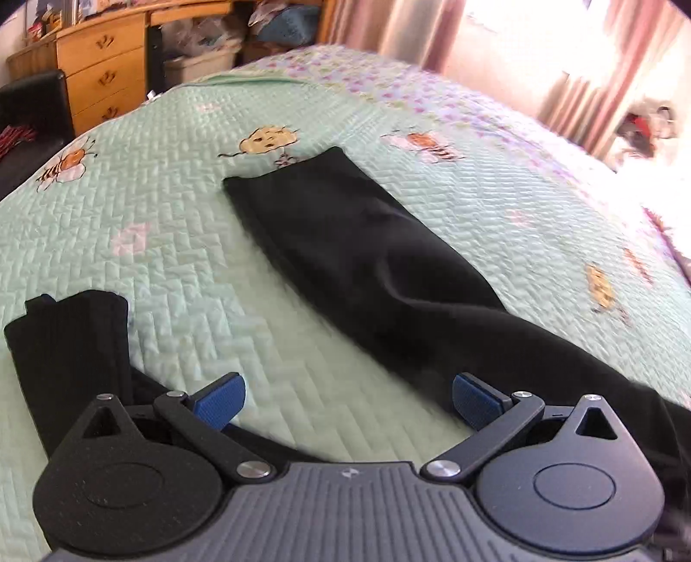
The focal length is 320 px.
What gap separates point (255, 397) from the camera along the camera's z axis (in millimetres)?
201

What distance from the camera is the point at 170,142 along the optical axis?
1.148ft

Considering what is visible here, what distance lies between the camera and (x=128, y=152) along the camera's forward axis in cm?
32.0

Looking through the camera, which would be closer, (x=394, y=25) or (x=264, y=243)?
(x=264, y=243)

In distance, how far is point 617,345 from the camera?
0.32m

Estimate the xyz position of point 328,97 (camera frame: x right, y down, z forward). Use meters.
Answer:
(-0.043, -0.388, 0.539)

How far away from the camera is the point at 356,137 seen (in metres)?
0.45

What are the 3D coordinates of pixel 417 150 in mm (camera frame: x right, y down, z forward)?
(106, -234, 469)

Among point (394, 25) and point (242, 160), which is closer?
point (242, 160)

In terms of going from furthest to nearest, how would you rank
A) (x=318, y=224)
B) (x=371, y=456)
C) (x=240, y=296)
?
1. (x=318, y=224)
2. (x=240, y=296)
3. (x=371, y=456)

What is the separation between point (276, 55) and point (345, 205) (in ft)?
2.45

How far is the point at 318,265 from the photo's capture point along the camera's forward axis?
0.884 feet

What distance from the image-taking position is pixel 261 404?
19.9 cm

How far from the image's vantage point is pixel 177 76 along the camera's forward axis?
1.18 metres

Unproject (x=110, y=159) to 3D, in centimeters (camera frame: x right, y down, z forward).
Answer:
(-31.2, -18.0, 30.6)

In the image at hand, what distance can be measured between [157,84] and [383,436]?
1.49 m

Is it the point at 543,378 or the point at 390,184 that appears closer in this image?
the point at 543,378

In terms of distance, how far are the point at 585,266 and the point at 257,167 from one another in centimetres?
48.6

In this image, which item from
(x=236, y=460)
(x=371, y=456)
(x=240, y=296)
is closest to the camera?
(x=236, y=460)

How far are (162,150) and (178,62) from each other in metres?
1.39

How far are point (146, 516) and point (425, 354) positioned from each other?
8.83 inches

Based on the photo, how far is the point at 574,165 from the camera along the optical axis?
75.6cm

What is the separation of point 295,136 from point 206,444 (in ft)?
1.43
